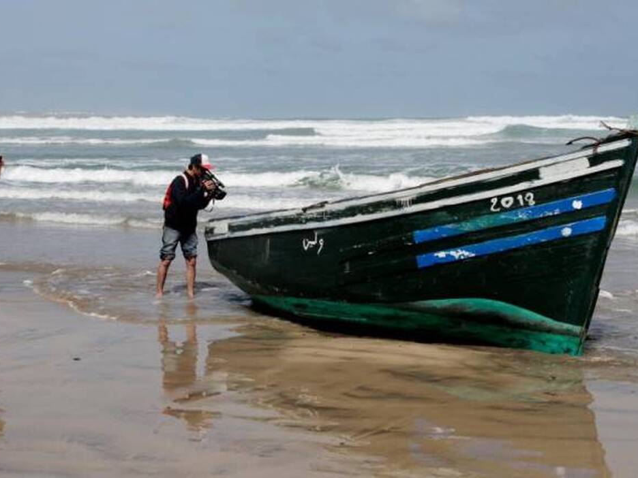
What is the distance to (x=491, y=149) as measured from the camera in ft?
112

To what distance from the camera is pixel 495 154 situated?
31.4 meters

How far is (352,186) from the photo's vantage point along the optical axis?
2256cm

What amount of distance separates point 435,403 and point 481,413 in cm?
29

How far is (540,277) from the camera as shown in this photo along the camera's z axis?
22.3ft

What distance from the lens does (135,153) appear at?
34207mm

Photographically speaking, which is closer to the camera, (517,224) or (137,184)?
(517,224)

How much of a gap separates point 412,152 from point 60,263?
898 inches

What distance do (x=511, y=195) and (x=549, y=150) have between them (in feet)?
90.7

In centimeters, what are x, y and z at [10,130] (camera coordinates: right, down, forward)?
(-1611, -568, 5456)

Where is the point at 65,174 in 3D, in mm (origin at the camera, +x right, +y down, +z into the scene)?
(-5936, -1506, 24426)

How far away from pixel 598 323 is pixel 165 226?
3.69 m

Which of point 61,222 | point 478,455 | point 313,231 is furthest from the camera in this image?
point 61,222

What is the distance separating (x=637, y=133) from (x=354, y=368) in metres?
2.22

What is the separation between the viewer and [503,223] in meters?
6.73

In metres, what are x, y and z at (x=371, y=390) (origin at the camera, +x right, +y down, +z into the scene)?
(0.29, 0.84, 5.79)

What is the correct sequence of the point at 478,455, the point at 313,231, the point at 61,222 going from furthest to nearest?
the point at 61,222, the point at 313,231, the point at 478,455

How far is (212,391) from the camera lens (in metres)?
5.74

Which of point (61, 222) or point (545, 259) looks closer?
point (545, 259)

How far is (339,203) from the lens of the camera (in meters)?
7.38

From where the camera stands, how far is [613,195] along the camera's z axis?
6449 mm

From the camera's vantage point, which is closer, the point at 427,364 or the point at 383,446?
the point at 383,446

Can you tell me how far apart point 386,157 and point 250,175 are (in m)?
7.31
